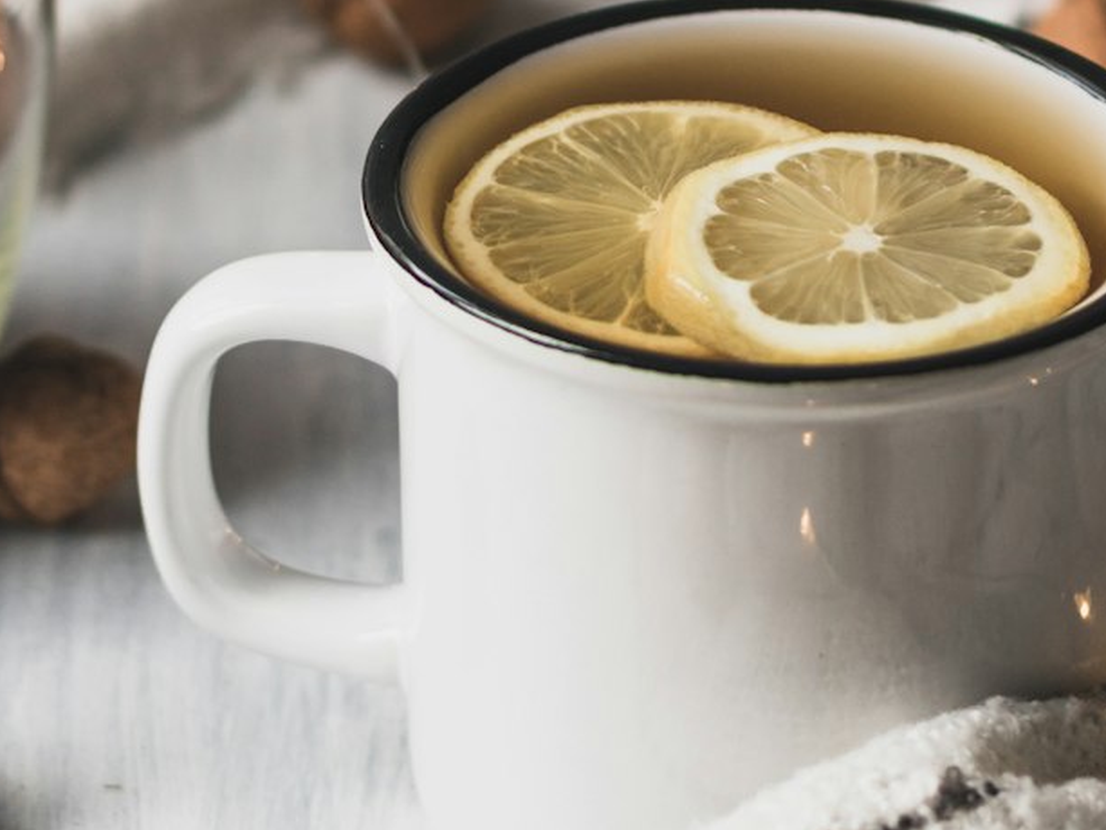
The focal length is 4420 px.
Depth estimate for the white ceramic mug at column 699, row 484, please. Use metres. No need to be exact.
I'd estimate 0.50 metres.
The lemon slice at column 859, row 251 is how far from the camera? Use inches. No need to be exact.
It's roughly 20 inches from the lens.
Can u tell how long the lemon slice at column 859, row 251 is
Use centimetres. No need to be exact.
5 centimetres, roughly.
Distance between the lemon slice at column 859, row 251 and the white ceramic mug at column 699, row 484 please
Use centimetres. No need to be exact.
I get 4 centimetres.
